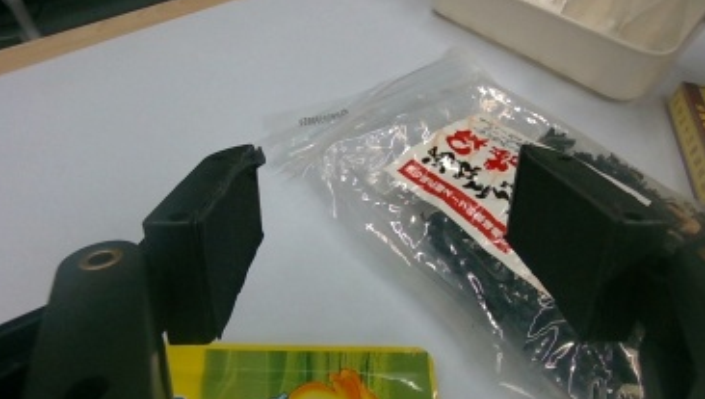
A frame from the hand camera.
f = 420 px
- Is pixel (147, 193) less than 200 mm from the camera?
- no
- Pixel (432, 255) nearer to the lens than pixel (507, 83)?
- yes
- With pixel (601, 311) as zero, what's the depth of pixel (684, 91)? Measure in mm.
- Around 240 mm deeper.
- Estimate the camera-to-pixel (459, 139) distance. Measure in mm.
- 268 mm or so.
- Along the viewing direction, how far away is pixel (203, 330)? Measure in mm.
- 80 mm or so.
